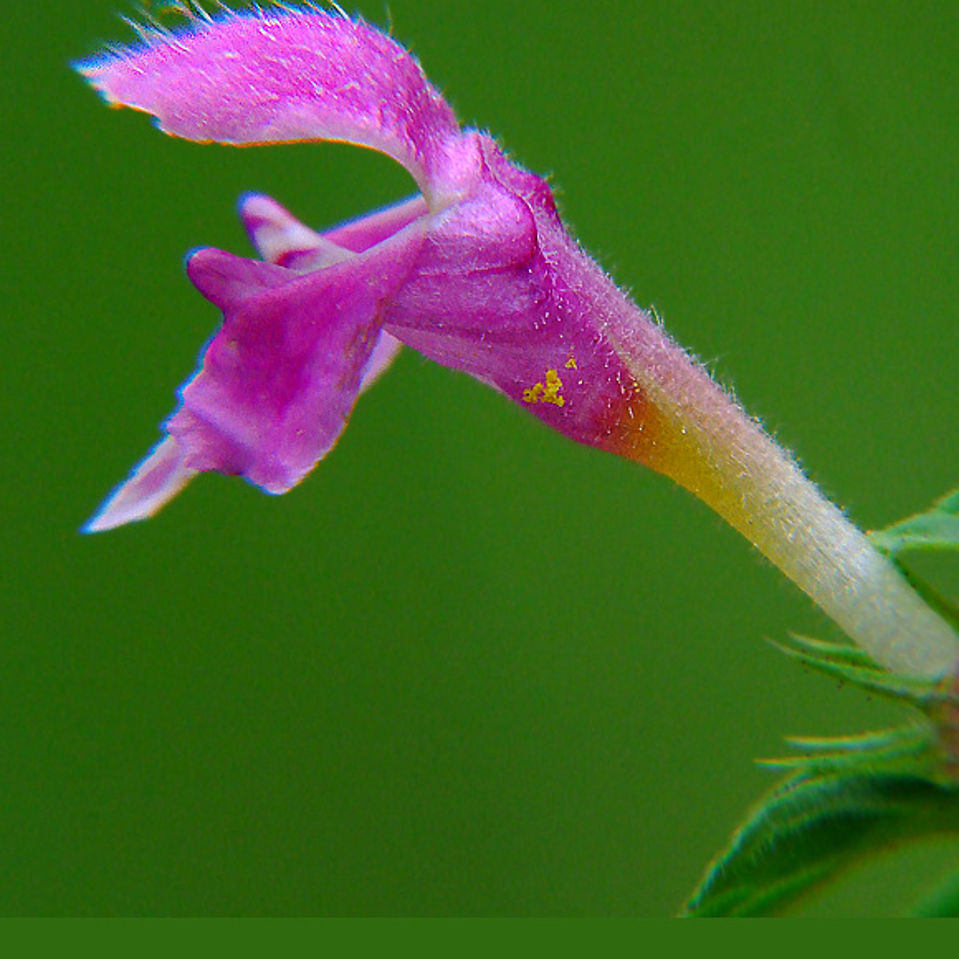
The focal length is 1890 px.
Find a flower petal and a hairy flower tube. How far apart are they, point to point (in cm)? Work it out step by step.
Flower petal: at (285, 88), depth ≈ 3.5 cm
Hairy flower tube: at (448, 311), depth ≈ 3.5 cm
Gap in the image plane ≈ 0.5 cm
Depth gap = 3.5 - 3.5 = 0.0 cm
Distance = √(gap in the image plane² + depth gap²) = √(0.5² + 0.0²) = 0.5 cm
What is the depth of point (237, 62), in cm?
3.6
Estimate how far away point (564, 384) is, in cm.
3.7
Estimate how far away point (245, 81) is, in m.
0.035
